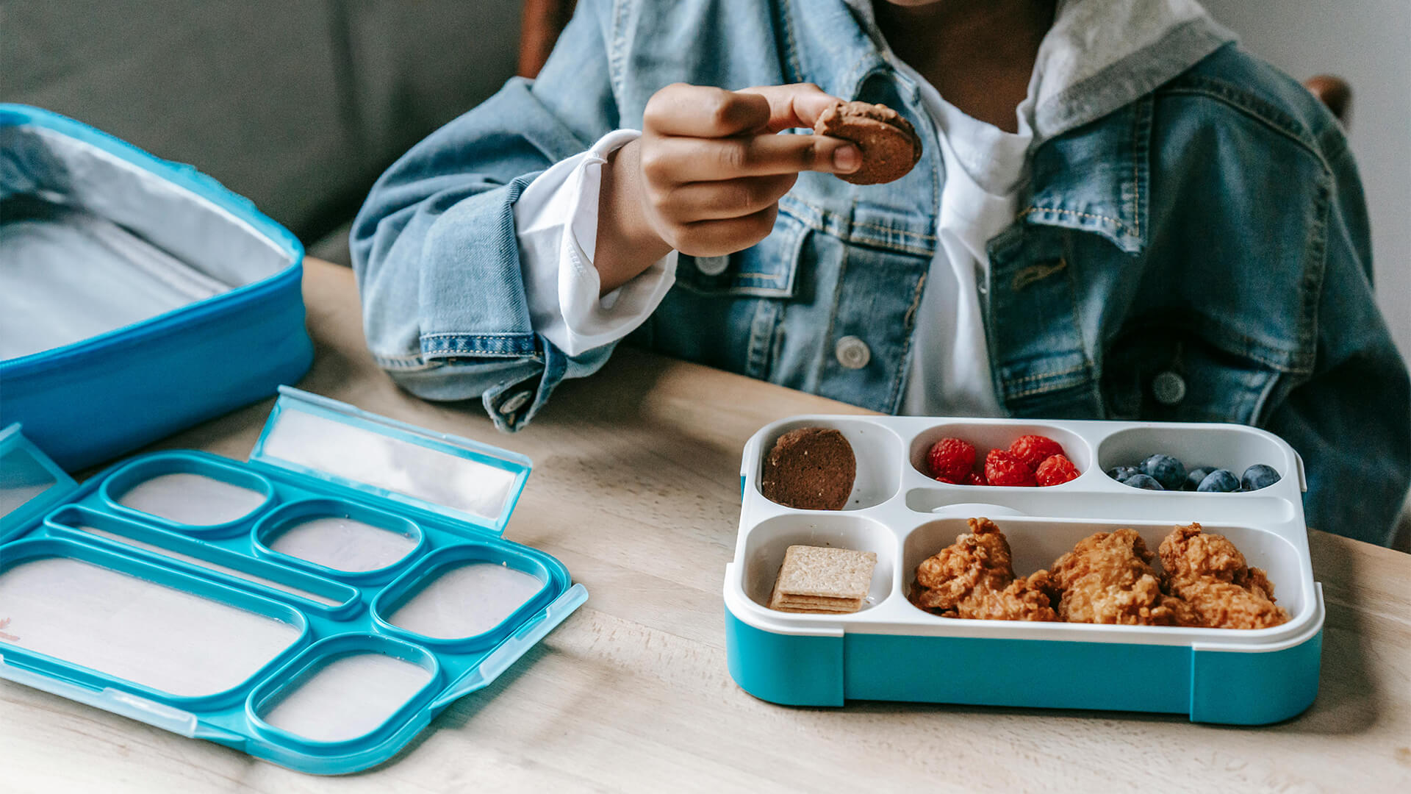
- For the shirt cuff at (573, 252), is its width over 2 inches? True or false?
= true
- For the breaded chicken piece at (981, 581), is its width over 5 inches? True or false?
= false
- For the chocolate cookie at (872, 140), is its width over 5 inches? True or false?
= false
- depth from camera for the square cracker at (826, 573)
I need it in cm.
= 66.6
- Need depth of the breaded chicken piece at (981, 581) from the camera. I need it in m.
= 0.651
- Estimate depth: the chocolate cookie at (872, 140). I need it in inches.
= 27.0
